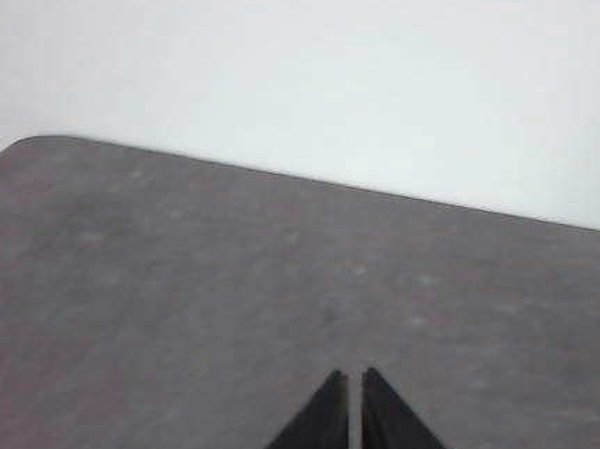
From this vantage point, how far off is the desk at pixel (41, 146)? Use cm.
71 centimetres.
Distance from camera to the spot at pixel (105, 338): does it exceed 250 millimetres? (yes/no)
Yes.
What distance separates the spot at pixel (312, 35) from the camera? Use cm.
69 centimetres.
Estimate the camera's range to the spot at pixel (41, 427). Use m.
0.37 metres.
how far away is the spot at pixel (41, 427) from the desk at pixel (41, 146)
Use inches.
16 inches.
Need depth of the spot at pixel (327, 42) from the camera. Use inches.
27 inches.
